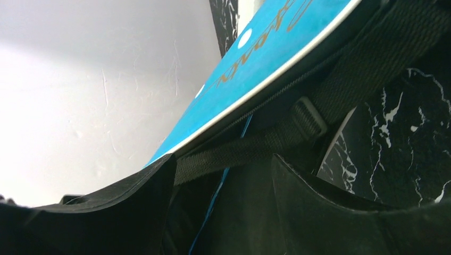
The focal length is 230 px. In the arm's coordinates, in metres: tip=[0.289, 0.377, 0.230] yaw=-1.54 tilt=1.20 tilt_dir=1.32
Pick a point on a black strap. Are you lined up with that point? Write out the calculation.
Black strap: pixel (410, 28)
Where the gripper would land if it went straight down: (229, 158)
Offset right in the picture ≈ 0.038 m
Offset up in the picture ≈ 0.083 m
Picture right, in the arm's axes = (cos(yaw), sin(yaw)) = (cos(-1.54), sin(-1.54)) = (0.031, -1.000)
Picture up, in the arm's axes = (-sin(yaw), cos(yaw)) = (1.000, 0.031)
Move = offset right * picture right + offset up * picture up = 0.038 * (0.031, -1.000) + 0.083 * (1.000, 0.031) = (0.084, -0.035) m
Goal = tip + move = (0.289, 0.377) + (0.084, -0.035) = (0.373, 0.342) m
Length of the move = sqrt(0.084^2 + (-0.035)^2) = 0.091 m
Lined up (within 0.02 m)? 0.091 >= 0.02, so no
